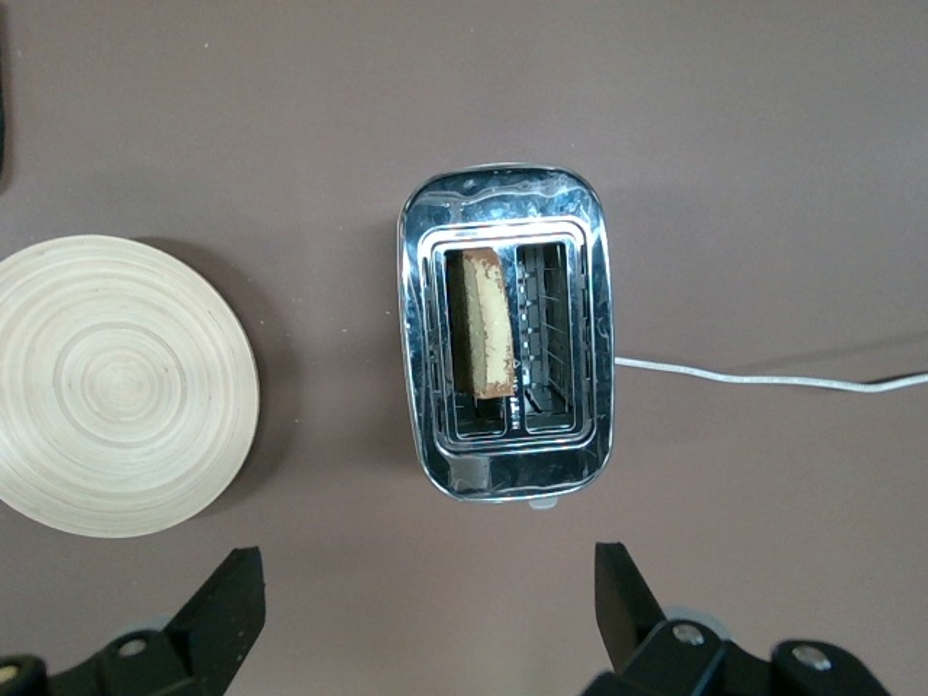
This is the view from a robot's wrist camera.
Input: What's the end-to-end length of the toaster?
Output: 9.7 inches
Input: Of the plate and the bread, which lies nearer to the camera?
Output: the bread
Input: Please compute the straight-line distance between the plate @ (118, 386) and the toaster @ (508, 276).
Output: 16.8 inches
